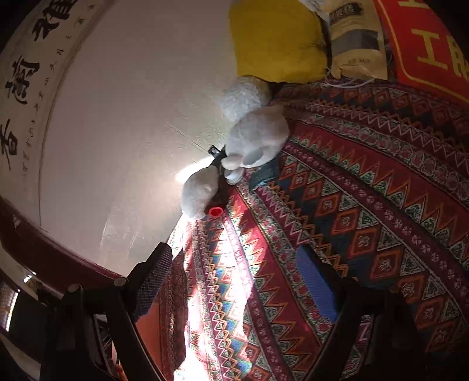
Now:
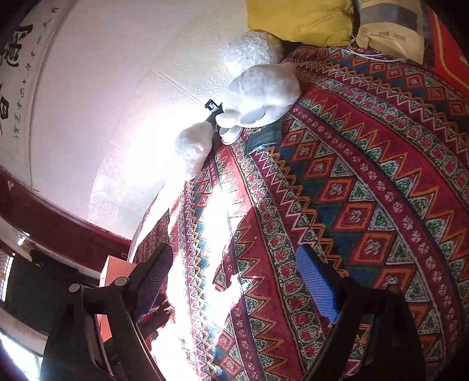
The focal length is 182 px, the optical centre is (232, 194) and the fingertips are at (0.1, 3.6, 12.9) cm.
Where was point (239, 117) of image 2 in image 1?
[241, 159]
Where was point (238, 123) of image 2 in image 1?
[241, 165]
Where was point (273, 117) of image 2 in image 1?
[270, 156]
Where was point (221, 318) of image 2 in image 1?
[244, 332]
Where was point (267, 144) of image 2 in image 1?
[268, 180]
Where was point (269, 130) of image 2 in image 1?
[268, 168]
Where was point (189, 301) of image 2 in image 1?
[212, 324]
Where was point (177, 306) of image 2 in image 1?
[201, 331]
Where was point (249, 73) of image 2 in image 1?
[246, 119]
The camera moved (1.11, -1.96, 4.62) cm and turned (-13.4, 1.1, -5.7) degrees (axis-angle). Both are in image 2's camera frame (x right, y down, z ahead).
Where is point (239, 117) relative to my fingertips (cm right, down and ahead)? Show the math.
Match in image 1: (241, 159)
Lens distortion: small
Corrected for the turn = (241, 159) rotated by (13.4, -1.1, 5.7) degrees = (244, 113)
Disparity in x = 244 - 239 = 5 px, too small to triangulate
Depth by eye ≈ 27.2 cm
Right of the camera ≈ 1.1 cm
Down from the camera ≈ -12.3 cm
Offset = (right, down, depth) - fingertips = (1.1, -12.3, 27.2) - (0.1, 3.6, 12.9) = (1.0, -15.9, 14.3) cm
Between the fingers? no
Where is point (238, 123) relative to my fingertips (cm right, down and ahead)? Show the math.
Match in image 1: (241, 165)
Lens distortion: small
Corrected for the turn = (241, 165) rotated by (13.4, -1.1, 5.7) degrees = (243, 120)
Disparity in x = 243 - 238 = 5 px, too small to triangulate
Depth by eye ≈ 28.1 cm
Right of the camera ≈ 1.1 cm
Down from the camera ≈ -11.5 cm
Offset = (right, down, depth) - fingertips = (1.1, -11.5, 28.1) - (0.1, 3.6, 12.9) = (1.0, -15.1, 15.2) cm
Between the fingers? no
